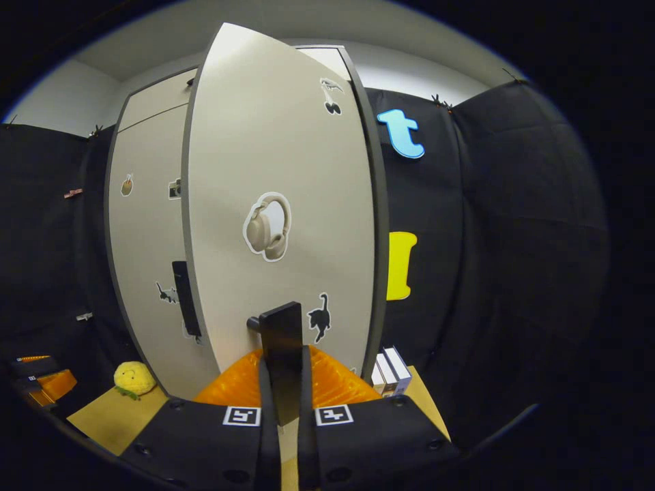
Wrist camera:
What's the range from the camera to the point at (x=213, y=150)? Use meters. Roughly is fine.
about 0.09 meters

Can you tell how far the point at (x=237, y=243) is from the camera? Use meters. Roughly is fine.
about 0.11 meters

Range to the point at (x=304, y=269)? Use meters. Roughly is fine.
about 0.15 meters

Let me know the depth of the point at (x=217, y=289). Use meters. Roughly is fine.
about 0.10 meters

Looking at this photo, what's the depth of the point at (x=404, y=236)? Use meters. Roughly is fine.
about 0.71 meters

